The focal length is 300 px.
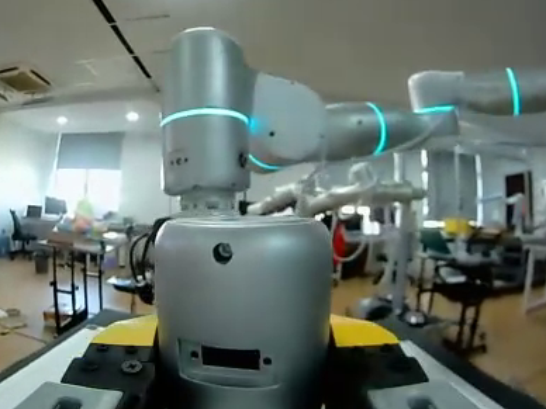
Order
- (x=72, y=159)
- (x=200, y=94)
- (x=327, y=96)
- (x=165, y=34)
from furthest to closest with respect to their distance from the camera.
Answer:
(x=72, y=159)
(x=327, y=96)
(x=165, y=34)
(x=200, y=94)

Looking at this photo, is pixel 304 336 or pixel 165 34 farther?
pixel 165 34

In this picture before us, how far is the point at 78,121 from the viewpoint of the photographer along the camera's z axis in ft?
13.301

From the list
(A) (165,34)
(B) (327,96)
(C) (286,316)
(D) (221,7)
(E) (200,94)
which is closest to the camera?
(C) (286,316)

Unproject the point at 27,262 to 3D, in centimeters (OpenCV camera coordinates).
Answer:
(-395.6, 101.2, 357.8)

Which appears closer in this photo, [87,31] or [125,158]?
[87,31]

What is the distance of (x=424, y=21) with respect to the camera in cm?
198.7

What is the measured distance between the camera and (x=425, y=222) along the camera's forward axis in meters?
4.572

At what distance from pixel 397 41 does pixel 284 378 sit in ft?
9.982

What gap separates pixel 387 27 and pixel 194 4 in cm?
166.9

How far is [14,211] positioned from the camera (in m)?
3.668

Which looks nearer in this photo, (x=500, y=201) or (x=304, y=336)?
(x=304, y=336)

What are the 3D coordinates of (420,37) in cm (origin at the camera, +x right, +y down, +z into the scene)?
(141.4, -153.4, 222.8)

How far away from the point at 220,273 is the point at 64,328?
2.452 metres

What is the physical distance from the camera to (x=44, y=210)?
4.115m

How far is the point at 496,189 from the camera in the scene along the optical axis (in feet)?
13.507

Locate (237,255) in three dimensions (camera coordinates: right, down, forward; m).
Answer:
(-0.008, 0.012, 0.069)

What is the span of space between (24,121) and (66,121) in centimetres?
88.6

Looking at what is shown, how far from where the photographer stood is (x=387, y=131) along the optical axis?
47.0cm

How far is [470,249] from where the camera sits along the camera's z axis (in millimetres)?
2366

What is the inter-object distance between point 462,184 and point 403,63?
254.4 centimetres

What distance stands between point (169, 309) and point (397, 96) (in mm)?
4157

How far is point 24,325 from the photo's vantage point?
5.311 ft
